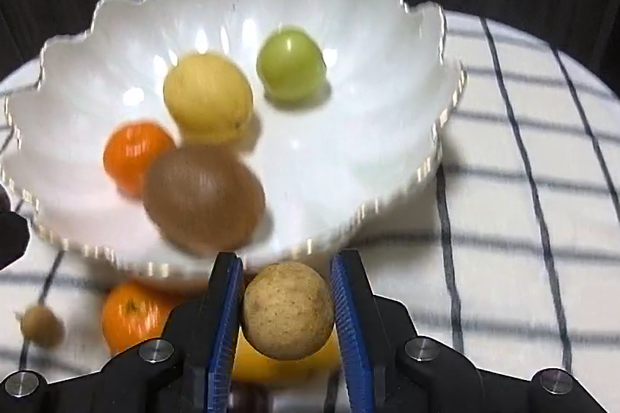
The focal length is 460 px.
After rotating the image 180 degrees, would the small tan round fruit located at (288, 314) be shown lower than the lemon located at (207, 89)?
No.
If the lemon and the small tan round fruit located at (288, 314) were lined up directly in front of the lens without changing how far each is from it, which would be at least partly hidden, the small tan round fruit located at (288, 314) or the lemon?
The lemon.
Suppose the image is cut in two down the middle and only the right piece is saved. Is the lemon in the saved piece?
No.
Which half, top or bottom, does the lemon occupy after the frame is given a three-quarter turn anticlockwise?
Top.
